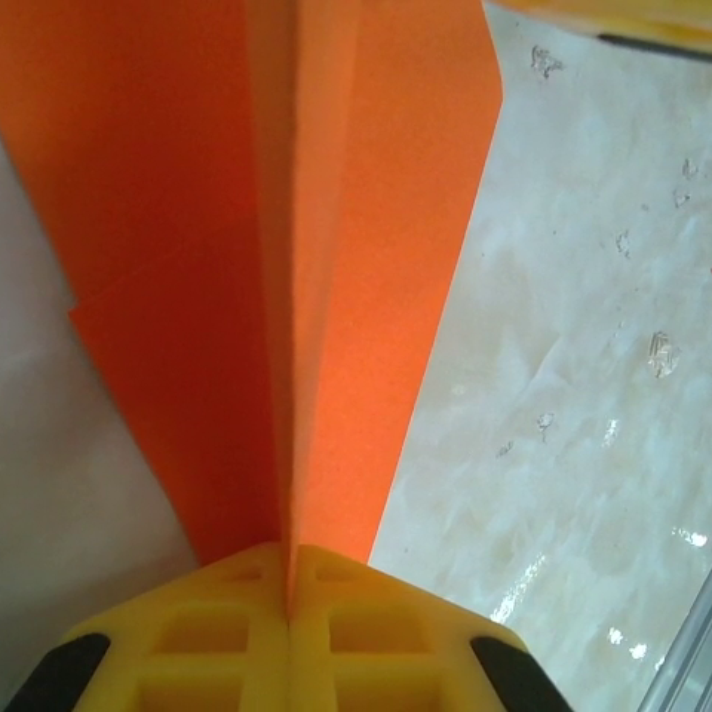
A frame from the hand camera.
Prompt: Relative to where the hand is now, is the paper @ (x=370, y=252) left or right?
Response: Right.

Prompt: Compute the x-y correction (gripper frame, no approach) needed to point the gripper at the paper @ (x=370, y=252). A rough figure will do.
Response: 1 centimeter to the right, then 4 centimeters up.

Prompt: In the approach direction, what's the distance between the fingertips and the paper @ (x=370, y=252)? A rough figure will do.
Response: Approximately 3 centimeters.

